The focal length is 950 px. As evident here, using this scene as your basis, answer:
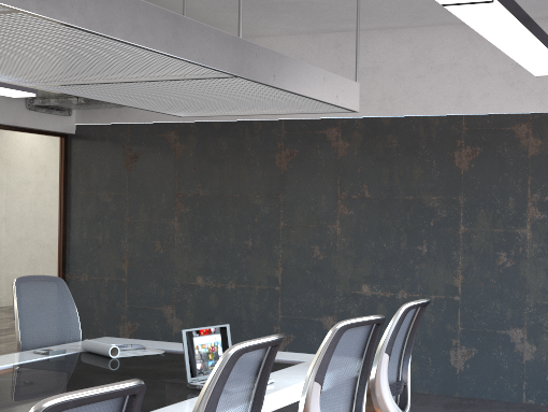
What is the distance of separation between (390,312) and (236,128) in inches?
94.6

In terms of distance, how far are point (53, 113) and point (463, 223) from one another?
14.5ft

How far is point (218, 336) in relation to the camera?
4.88 m

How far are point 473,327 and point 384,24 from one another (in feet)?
9.35

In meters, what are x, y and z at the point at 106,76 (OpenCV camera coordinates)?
(-0.88, -0.68, 5.10)

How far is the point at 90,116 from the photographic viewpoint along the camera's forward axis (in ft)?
33.9

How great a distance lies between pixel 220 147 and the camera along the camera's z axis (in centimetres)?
963

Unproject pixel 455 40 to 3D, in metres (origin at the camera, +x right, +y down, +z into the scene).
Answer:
(1.64, -1.49, 8.59)

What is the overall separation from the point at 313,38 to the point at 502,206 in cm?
245

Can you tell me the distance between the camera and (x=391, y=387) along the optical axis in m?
5.10

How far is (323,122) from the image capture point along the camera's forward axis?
9.14m

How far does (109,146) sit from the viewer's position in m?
10.2

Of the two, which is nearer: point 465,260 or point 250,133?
point 465,260

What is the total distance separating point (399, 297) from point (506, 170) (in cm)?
152

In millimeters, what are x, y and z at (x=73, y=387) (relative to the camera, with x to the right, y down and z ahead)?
(-969, 879, 4623)

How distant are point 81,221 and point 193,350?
5.93 m

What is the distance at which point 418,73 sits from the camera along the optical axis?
8.74m

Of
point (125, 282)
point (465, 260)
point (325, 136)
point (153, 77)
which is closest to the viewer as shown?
point (153, 77)

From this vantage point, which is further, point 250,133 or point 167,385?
point 250,133

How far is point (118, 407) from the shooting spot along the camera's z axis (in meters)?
2.60

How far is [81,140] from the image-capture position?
10388mm

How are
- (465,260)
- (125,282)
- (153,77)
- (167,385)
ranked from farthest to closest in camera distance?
(125,282) > (465,260) > (153,77) > (167,385)

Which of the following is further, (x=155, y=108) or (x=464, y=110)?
(x=464, y=110)
